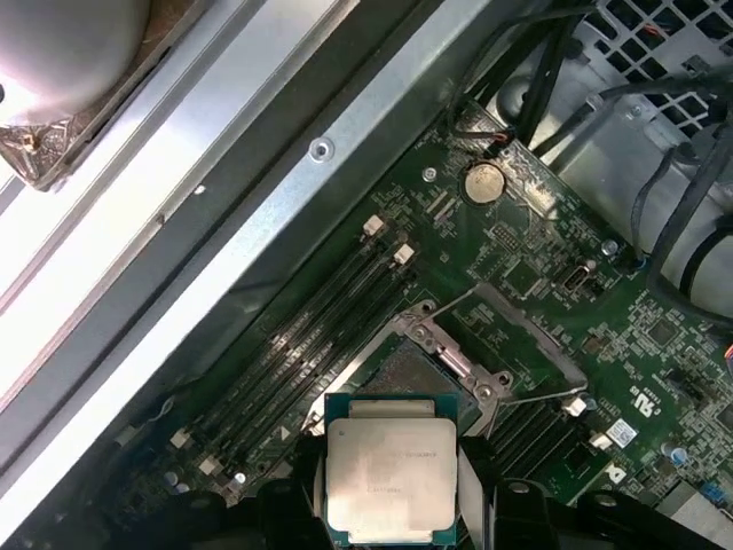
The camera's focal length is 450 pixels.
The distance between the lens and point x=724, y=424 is 24.0 centimeters.
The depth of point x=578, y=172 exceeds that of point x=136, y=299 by 15.7 centimeters.
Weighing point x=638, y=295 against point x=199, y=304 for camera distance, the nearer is point x=199, y=304.
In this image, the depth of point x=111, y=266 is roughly 27.5 centimeters.
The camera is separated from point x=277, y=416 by 24.7 centimeters.
